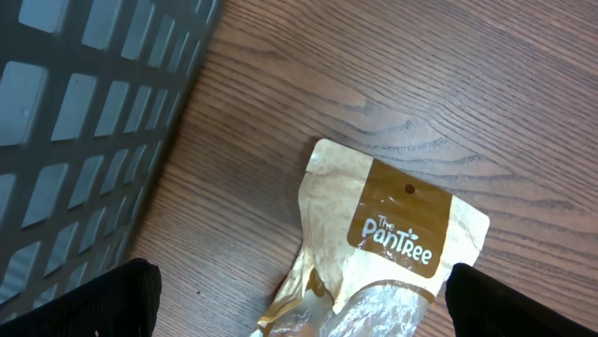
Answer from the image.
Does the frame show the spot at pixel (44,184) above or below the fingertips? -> above
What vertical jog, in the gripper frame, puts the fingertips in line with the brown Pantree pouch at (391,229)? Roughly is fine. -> 6 cm down
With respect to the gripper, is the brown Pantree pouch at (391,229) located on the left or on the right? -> right
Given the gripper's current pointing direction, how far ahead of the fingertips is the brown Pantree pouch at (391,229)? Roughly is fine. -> 10 cm
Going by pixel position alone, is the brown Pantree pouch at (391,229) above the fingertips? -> yes
